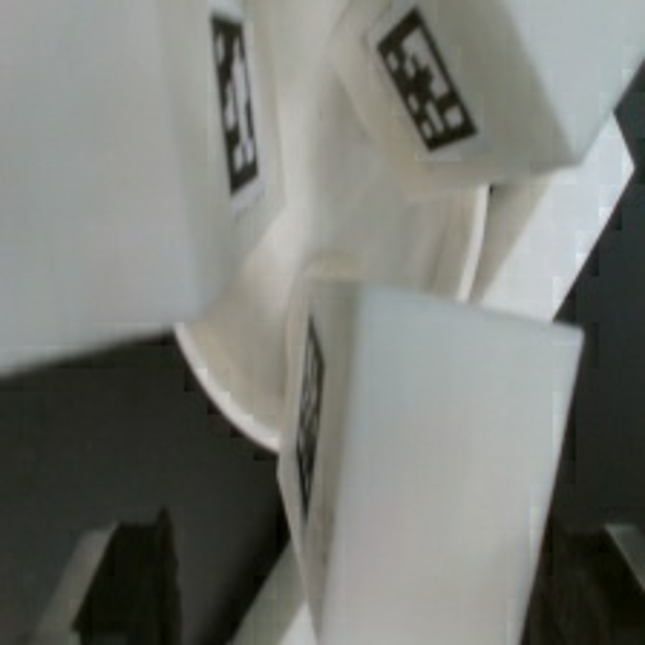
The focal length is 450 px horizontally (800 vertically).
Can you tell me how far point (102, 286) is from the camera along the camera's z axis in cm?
7.1

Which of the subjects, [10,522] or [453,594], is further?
[10,522]

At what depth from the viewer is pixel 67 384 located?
16.0cm

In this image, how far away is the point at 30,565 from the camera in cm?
16.8

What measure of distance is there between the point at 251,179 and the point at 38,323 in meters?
0.049

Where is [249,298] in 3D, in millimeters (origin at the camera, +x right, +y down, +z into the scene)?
(-27, -4, 155)

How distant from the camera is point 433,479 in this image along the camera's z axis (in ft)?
0.232

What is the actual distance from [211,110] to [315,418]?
3.8 centimetres

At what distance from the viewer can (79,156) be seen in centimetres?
6.8

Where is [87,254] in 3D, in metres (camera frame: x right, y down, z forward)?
(-0.036, -0.005, 0.070)

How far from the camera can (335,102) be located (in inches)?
5.98

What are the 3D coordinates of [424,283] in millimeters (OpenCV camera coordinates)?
(35, -7, 161)

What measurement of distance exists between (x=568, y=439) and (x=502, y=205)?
0.071m

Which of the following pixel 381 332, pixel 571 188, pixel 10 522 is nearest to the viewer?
pixel 381 332

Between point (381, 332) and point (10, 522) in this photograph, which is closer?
point (381, 332)

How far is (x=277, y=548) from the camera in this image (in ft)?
0.595

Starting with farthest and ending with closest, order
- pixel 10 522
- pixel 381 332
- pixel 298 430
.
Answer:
pixel 10 522, pixel 298 430, pixel 381 332

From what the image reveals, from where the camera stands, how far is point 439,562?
73mm

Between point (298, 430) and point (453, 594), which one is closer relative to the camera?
point (453, 594)

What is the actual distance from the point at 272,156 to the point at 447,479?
80 millimetres

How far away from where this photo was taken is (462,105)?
9.4 centimetres

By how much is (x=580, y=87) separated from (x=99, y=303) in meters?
0.080
